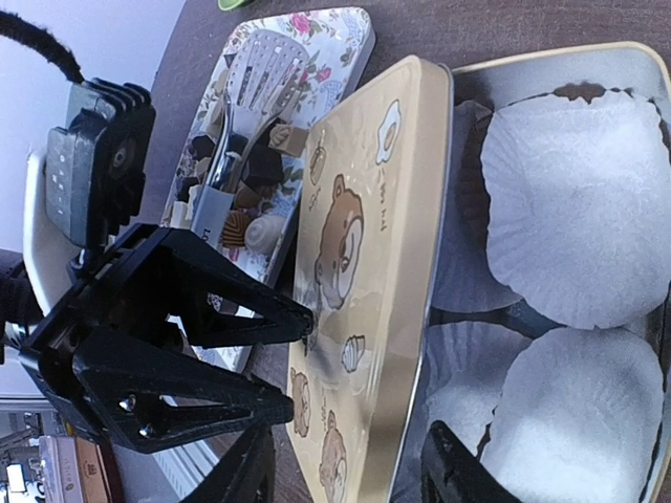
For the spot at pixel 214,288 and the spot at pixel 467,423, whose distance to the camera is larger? spot at pixel 214,288
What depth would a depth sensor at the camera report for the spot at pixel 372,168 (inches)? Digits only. 5.0
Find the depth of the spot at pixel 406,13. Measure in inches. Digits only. 7.6
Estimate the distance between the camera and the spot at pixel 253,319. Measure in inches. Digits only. 7.0
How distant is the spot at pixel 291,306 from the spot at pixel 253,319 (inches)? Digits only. 1.1
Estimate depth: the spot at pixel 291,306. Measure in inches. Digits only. 6.4
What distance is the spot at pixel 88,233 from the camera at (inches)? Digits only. 3.8
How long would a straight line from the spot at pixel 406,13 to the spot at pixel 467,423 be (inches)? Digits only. 9.3
